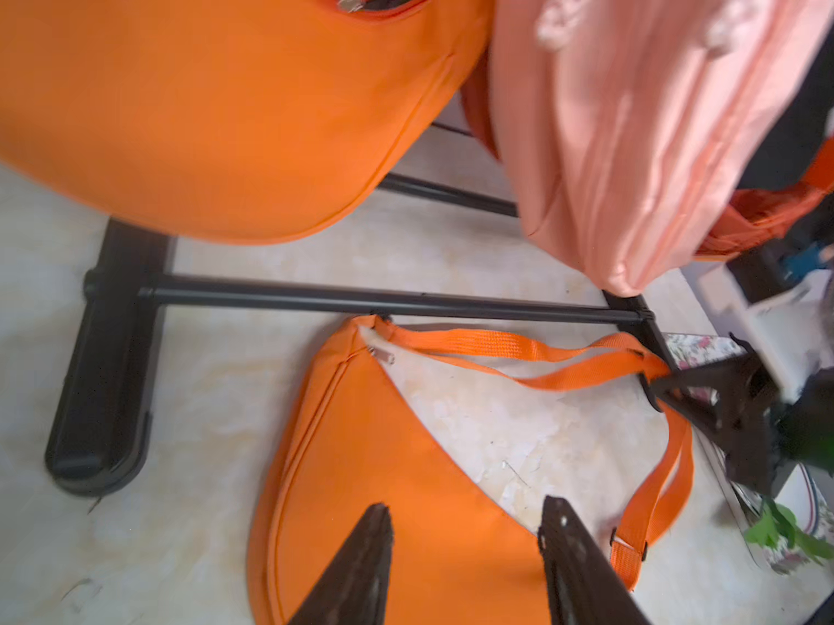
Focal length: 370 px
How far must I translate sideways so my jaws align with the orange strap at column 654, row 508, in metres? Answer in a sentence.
Compared with the fingertips, the orange strap at column 654, row 508 sits off to the side by 0.198 m right.
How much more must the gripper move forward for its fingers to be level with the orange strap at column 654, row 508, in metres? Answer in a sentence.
Only counting the approach direction, the orange strap at column 654, row 508 is forward of the fingertip plane by 0.194 m.
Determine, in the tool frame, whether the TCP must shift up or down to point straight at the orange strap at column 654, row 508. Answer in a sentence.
In the gripper frame, pointing straight at the orange strap at column 654, row 508 requires the gripper to move down.
